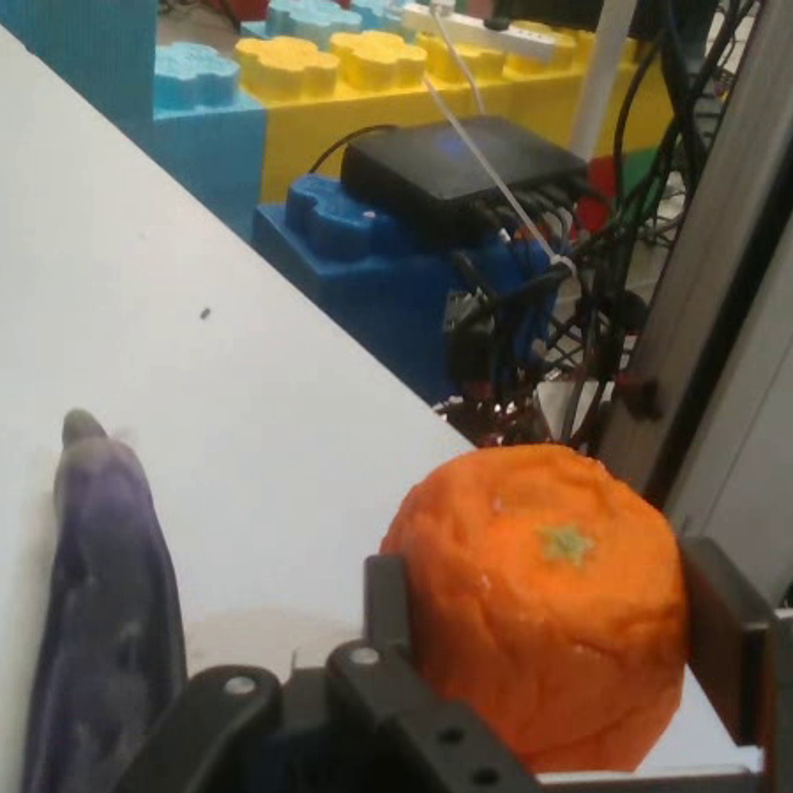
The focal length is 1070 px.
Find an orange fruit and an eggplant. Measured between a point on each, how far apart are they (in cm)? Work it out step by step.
Orange fruit: at (548, 604), depth ≈ 16.1 cm
Eggplant: at (112, 645), depth ≈ 23.5 cm
Gap in the image plane ≈ 8.4 cm
Depth gap = 23.5 - 16.1 = 7.4 cm
Distance = √(gap in the image plane² + depth gap²) = √(8.4² + 7.4²) = 11.2 cm
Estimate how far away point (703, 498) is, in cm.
58.5
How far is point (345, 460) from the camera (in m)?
0.355
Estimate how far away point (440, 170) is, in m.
1.016
